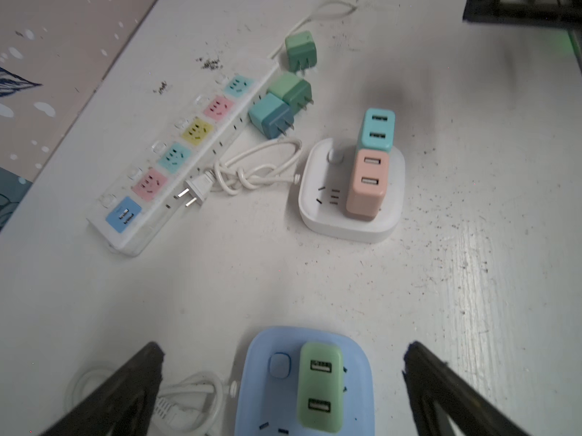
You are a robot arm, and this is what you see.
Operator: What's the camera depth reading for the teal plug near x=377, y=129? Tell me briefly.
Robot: Somewhere near 20.6 centimeters.
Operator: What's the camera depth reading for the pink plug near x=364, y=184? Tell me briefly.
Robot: Somewhere near 18.8 centimeters.
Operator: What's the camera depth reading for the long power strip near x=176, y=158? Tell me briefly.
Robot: Somewhere near 29.2 centimeters.
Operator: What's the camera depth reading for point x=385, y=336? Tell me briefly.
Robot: Somewhere near 21.6 centimeters.
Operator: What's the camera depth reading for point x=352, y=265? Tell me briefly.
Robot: Somewhere near 24.3 centimeters.
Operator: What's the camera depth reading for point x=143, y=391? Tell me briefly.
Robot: Somewhere near 8.2 centimeters.
